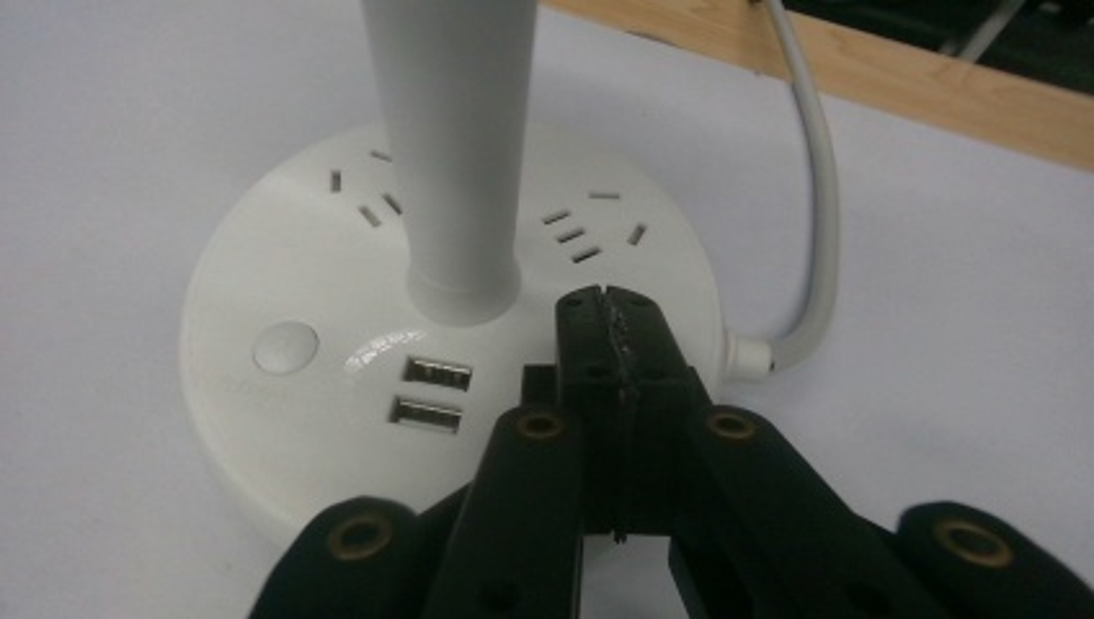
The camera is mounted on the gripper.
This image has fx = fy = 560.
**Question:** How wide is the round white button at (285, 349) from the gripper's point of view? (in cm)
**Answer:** 1.2 centimeters

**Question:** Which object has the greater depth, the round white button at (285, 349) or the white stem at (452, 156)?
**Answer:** the round white button

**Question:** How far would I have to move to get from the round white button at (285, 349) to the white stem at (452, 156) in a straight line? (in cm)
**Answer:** 5.6 centimeters

